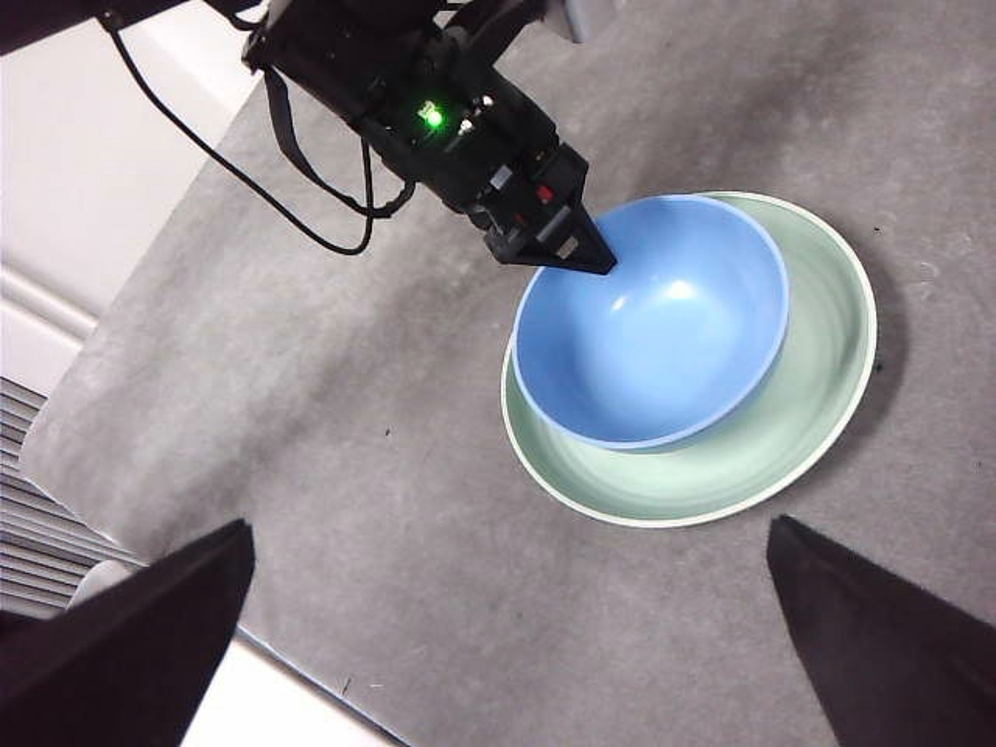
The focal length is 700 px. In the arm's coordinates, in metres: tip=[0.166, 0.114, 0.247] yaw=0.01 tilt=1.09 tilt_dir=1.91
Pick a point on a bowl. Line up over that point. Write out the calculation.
Bowl: pixel (634, 357)
Going straight down, the gripper lands at: (810, 732)
Offset right in the image: about -0.045 m
Offset up in the image: about 0.188 m
Image right, in the arm's axes = (cos(yaw), sin(yaw)) = (cos(0.01), sin(0.01)) = (1.000, 0.010)
Image up, in the arm's axes = (-sin(yaw), cos(yaw)) = (-0.010, 1.000)
Move = offset right * image right + offset up * image up = -0.045 * (1.000, 0.010) + 0.188 * (-0.010, 1.000) = (-0.047, 0.188) m
Goal = tip + move = (0.166, 0.114) + (-0.047, 0.188) = (0.119, 0.302) m
Length of the move = sqrt((-0.047)^2 + 0.188^2) = 0.194 m
Lined up before moving (within 0.02 m)? 0.194 >= 0.02, so no
